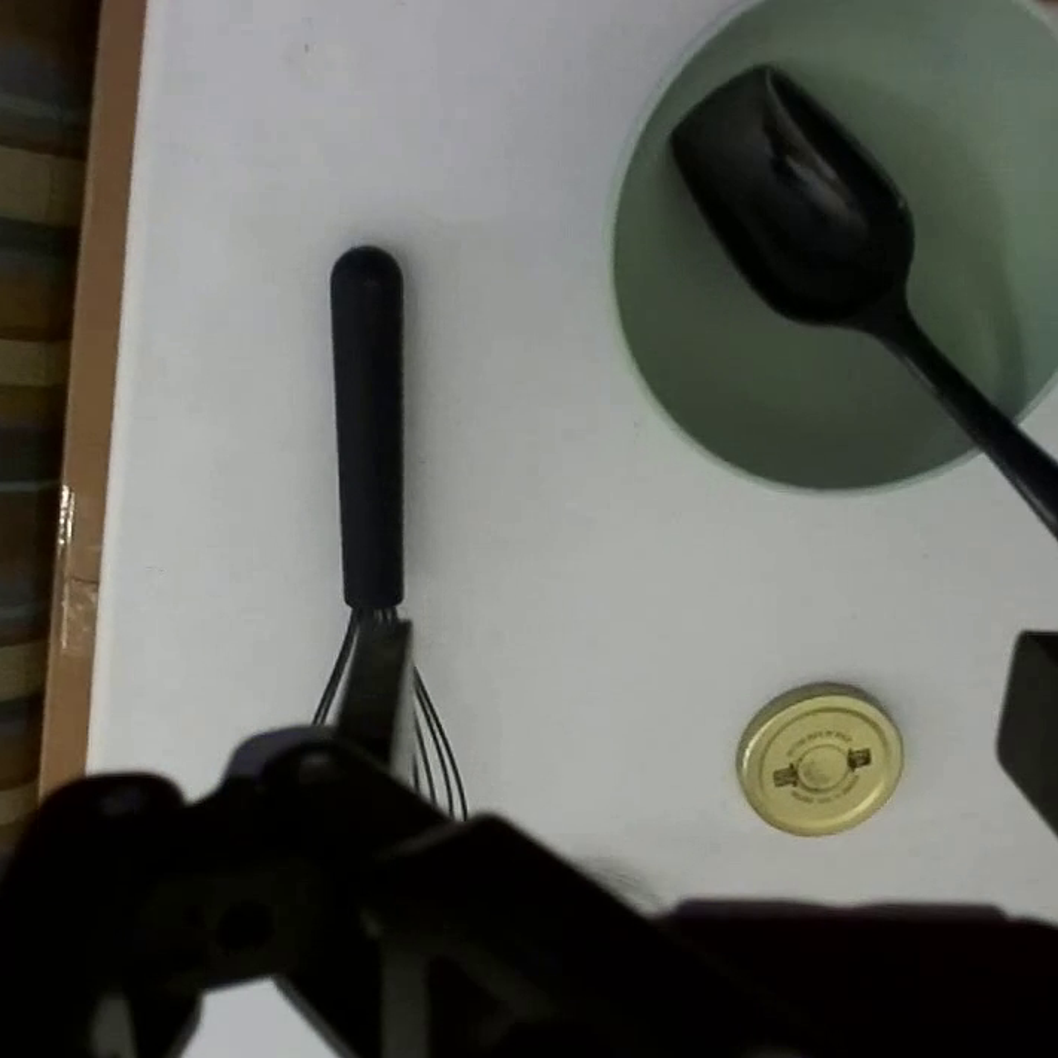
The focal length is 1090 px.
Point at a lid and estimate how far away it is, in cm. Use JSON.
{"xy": [822, 753], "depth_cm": 43.9}
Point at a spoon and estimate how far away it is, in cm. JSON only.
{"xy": [802, 206], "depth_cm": 33.4}
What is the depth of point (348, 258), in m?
0.36
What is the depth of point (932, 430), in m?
0.34
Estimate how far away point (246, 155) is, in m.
0.36
